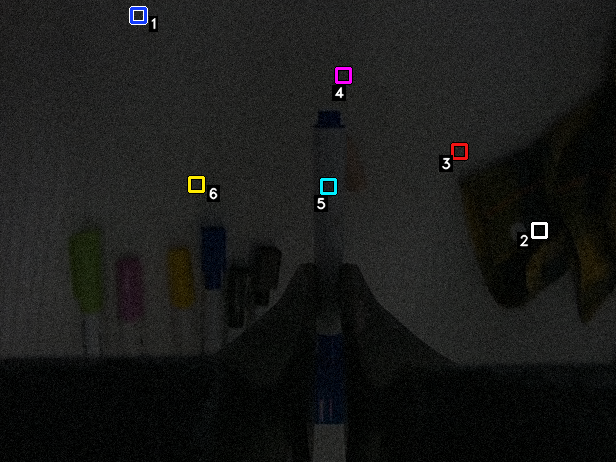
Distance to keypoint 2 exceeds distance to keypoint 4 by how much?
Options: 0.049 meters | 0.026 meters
0.049 meters
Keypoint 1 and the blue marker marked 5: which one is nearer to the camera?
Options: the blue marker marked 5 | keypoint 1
the blue marker marked 5
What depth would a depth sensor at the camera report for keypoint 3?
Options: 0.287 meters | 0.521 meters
0.287 meters
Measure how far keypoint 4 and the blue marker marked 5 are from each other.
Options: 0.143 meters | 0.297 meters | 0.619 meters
0.143 meters
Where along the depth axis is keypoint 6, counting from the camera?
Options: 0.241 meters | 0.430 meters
0.241 meters
